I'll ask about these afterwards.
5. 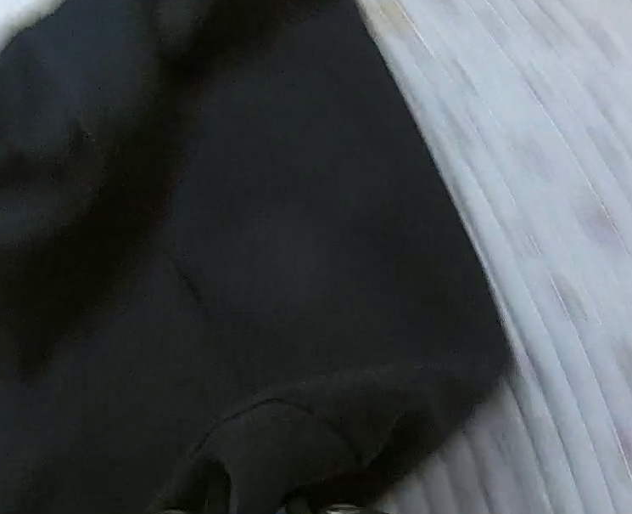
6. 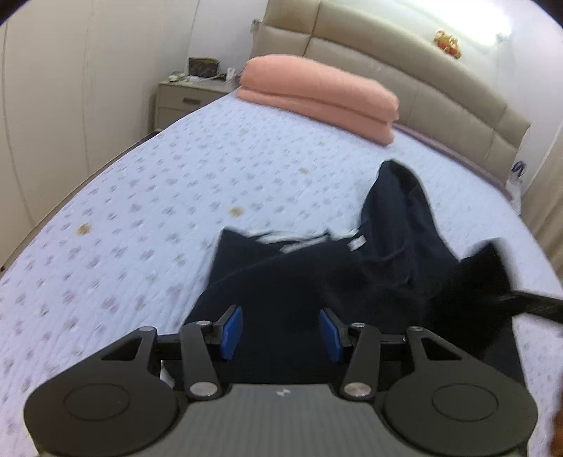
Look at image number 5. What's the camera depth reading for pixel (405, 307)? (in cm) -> about 25.1 centimeters
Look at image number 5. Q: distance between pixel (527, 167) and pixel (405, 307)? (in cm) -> about 8.5 centimeters
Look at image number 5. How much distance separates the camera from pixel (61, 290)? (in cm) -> about 33.6 centimeters
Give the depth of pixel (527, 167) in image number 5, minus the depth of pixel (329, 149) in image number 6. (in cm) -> -41.5 centimeters
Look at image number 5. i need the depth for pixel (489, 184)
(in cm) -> about 27.3 centimeters
